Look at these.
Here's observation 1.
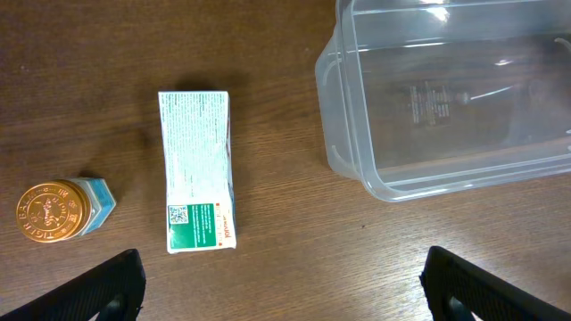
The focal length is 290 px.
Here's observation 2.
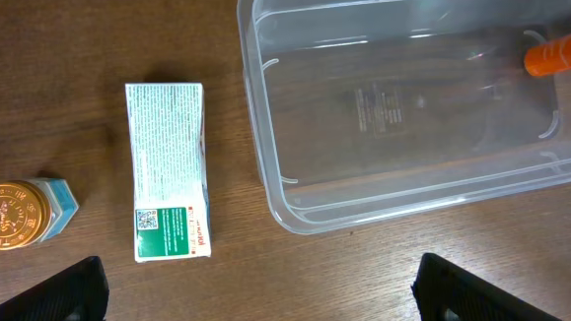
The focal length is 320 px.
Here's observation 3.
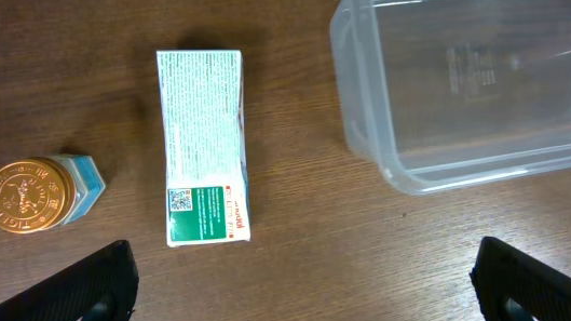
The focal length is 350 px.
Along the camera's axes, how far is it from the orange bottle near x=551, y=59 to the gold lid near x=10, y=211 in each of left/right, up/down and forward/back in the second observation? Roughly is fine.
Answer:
Left 39 cm, down 12 cm, back 9 cm.
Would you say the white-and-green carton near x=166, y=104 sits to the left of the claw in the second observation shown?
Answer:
Yes.
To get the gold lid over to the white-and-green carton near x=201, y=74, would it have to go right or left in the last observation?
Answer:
Right.
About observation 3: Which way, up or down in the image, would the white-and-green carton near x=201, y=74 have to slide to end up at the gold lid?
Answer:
Down.
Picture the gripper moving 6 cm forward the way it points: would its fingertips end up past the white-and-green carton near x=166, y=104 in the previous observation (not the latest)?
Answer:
No.
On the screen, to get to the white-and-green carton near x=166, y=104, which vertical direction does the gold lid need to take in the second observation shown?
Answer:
Up.
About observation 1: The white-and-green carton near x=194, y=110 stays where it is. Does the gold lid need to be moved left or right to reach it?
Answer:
Right.
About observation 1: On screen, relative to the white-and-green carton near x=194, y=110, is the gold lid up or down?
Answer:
Down.
